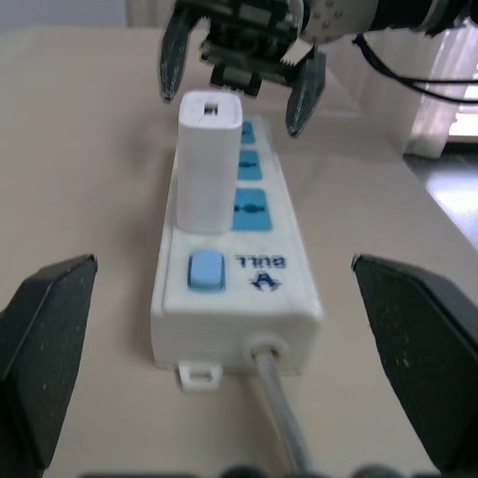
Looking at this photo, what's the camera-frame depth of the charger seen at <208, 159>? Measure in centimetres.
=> 13.5 cm.
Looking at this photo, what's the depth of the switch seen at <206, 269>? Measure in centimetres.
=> 13.7 cm.
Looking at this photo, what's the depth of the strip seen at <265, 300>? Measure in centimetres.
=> 13.1 cm.
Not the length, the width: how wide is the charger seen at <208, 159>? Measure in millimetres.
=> 22 mm.
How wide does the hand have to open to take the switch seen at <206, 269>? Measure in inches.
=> 0.5 in.
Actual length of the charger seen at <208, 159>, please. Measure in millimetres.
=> 55 mm.
